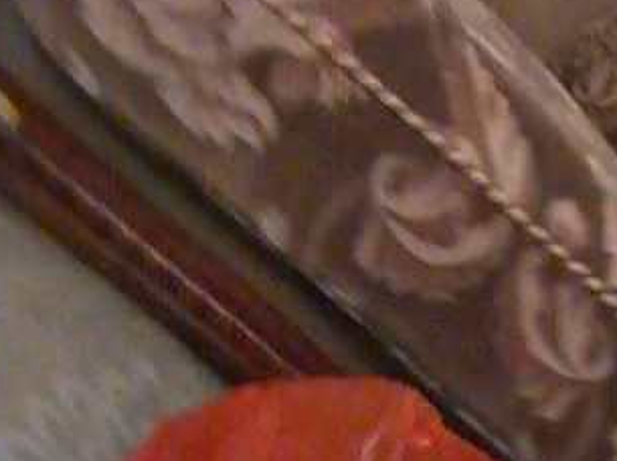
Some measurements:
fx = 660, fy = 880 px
### How far away from the viewer does the spot at (45, 148) sit?
29.8 in.

### At what distance from the camera does the spot at (122, 373) appear?
32.9 in.

### Depth order question: does the spot at (104, 453) come after the spot at (399, 227) going away from the camera? (yes/no)
Yes.

### The spot at (15, 189): less than 40 in from camera? (yes/no)
Yes.

### In this image, is the spot at (92, 344) over 20 in away from the camera? (yes/no)
Yes.

